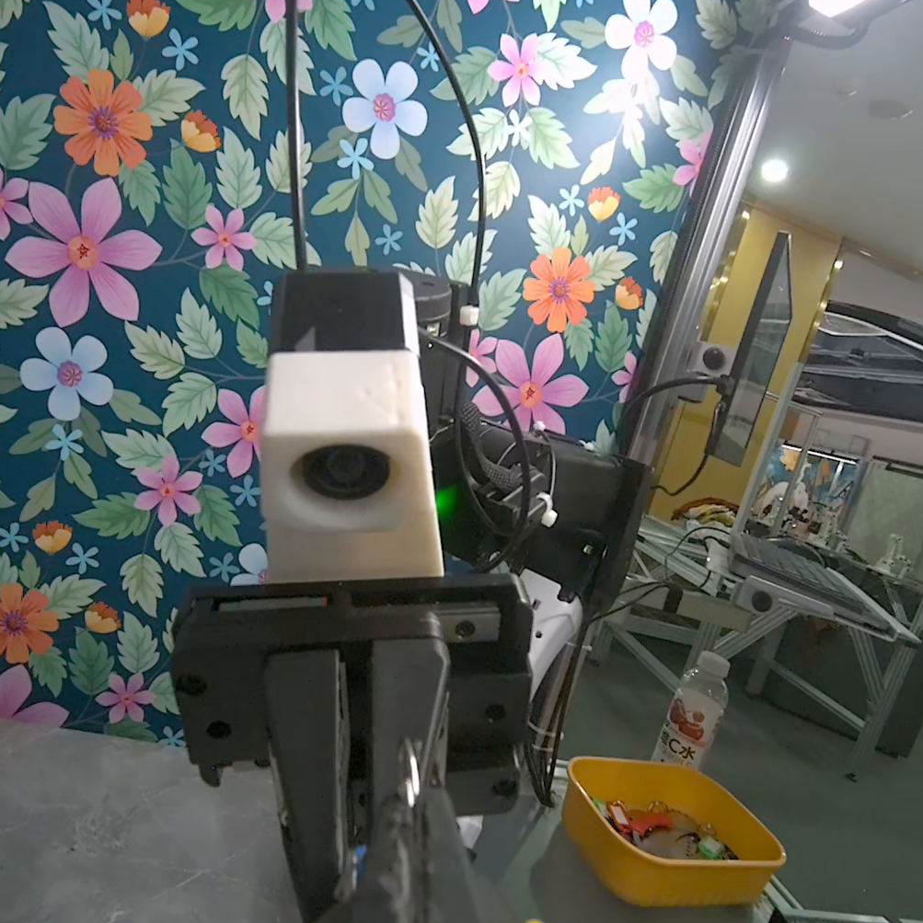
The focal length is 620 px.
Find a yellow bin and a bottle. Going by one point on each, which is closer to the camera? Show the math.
Yellow bin: at (654, 881), depth ≈ 63.7 cm
Bottle: at (698, 705), depth ≈ 86.6 cm
Depths: 63.7 < 86.6
Closer: yellow bin
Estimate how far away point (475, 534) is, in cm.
29.7
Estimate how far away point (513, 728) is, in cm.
19.3
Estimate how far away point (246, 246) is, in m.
0.655
